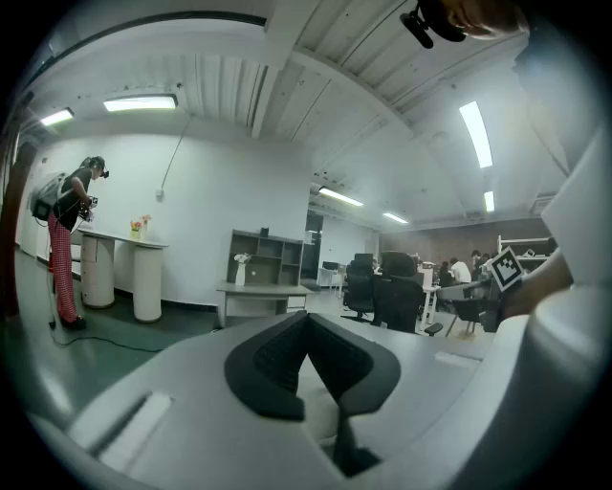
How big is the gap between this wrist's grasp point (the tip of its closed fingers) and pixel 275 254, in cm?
190.7

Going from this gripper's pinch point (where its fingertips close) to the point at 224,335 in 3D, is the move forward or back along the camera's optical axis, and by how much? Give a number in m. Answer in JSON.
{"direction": "back", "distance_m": 0.046}

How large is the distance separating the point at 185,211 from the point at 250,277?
1.20 metres

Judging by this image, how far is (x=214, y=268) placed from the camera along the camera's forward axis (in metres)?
1.63

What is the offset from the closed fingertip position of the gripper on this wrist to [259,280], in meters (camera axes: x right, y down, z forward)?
(-0.626, 0.442, 1.730)

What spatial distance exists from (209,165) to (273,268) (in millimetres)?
1686

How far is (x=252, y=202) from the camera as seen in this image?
1.87 metres

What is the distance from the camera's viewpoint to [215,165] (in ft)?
5.42

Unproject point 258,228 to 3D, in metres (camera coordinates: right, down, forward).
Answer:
(-0.644, -0.211, 1.900)

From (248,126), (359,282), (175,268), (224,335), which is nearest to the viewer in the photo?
(224,335)

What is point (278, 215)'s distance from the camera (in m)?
2.03

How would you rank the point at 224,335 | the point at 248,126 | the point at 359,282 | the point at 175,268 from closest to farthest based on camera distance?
the point at 224,335 < the point at 175,268 < the point at 248,126 < the point at 359,282

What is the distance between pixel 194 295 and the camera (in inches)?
58.92

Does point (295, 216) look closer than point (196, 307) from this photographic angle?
No

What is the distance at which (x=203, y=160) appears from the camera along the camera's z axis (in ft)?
5.16

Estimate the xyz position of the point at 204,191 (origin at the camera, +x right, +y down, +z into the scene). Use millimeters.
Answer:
(-1325, -676, 1592)

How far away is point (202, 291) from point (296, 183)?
2050 mm

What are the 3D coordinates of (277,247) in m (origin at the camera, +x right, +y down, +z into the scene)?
(-0.394, 0.051, 1.981)

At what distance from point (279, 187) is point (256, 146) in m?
0.75

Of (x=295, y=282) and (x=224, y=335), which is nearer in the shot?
(x=224, y=335)

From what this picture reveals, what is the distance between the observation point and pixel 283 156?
210.3 cm

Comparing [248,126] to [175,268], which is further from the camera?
[248,126]

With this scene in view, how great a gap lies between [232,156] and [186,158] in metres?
0.65

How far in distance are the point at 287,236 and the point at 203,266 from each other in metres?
1.20

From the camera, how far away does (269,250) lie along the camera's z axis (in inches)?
75.82

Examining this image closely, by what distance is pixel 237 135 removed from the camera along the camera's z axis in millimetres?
1780

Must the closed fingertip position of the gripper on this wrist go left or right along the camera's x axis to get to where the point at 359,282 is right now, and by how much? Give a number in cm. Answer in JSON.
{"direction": "right", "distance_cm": 102.6}
